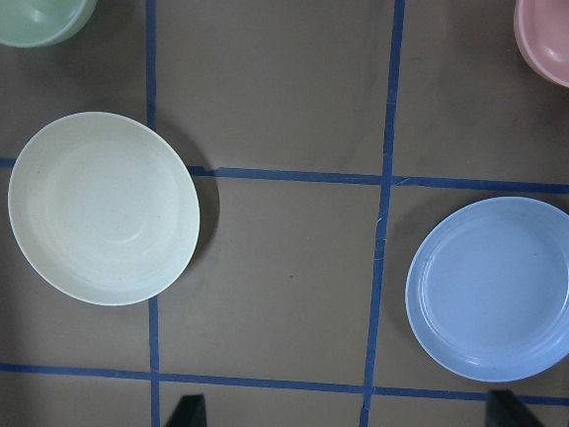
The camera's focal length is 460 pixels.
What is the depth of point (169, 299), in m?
0.515
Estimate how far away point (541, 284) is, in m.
0.495
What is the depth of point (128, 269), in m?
0.501
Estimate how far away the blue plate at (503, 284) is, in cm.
50.8
